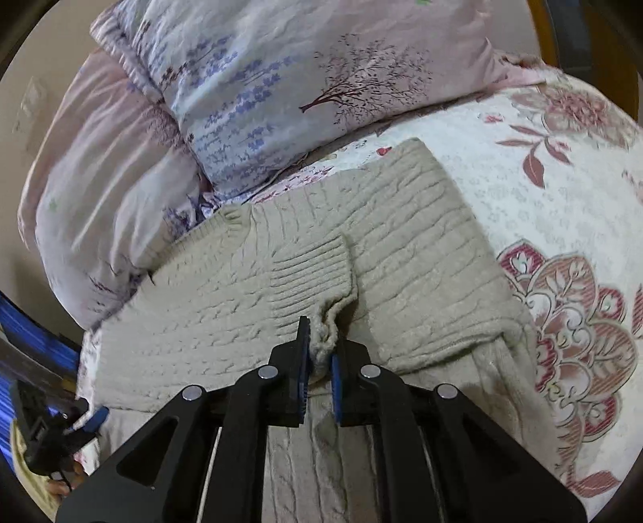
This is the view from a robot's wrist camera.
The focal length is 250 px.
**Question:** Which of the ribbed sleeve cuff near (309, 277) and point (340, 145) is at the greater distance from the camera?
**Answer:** Point (340, 145)

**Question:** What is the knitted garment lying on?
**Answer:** It is lying on a bed with a white sheet that has a red floral pattern.

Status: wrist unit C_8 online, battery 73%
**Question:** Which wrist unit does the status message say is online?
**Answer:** The status message says wrist unit C_8 is online.

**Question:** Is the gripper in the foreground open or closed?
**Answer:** Nearly closed, pinching fabric

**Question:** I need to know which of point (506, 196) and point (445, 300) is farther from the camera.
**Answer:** Point (506, 196)

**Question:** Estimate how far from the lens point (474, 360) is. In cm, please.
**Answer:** 7.8cm

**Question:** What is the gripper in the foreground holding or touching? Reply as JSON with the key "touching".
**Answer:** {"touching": "beige cable-knit sweater"}

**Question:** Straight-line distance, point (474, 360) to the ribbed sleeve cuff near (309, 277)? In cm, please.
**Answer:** 9.4cm

